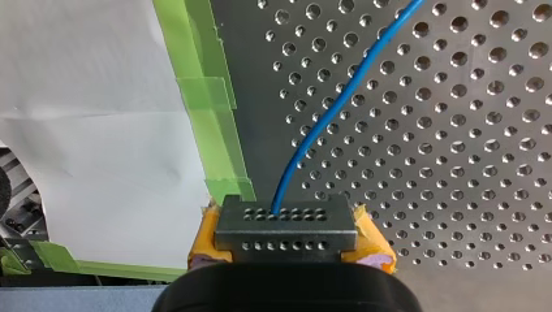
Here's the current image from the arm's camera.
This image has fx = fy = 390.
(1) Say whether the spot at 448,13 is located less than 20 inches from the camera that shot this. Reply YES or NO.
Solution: YES
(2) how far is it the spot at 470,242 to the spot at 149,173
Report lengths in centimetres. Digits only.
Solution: 28.5
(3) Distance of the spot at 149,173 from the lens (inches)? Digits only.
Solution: 14.6
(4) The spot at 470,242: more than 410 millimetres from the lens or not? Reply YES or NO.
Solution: NO
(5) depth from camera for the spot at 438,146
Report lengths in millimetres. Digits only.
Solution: 268
